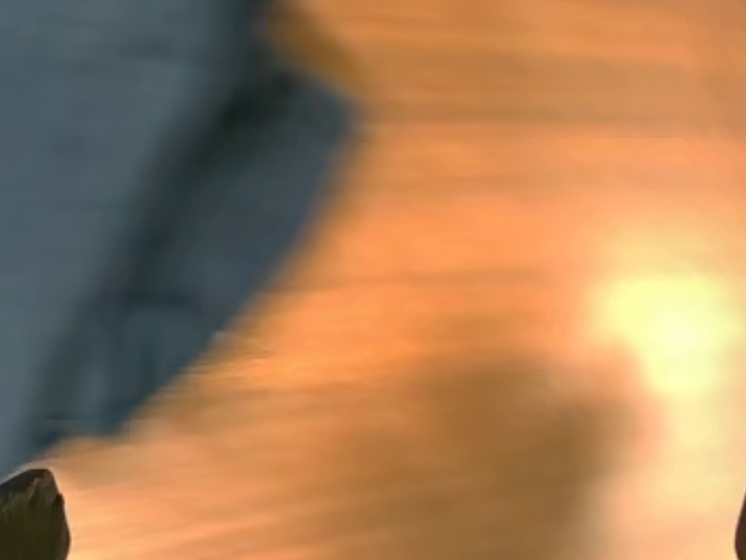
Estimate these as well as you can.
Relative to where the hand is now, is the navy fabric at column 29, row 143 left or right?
left

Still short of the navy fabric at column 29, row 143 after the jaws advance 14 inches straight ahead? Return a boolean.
False

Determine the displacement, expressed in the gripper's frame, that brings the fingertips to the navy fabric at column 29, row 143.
Left: 7.3 inches; down: 1.1 inches; forward: 10.2 inches

